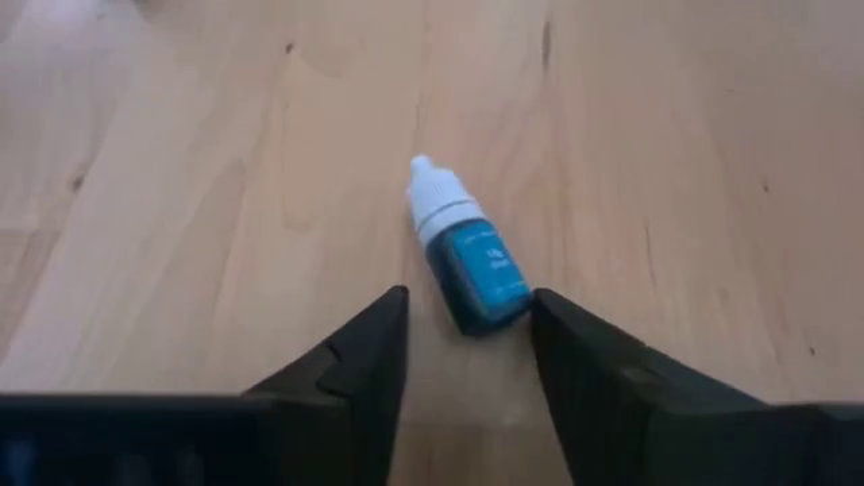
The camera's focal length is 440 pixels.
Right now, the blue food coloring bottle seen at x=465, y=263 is 2.2 cm from the gripper tips.
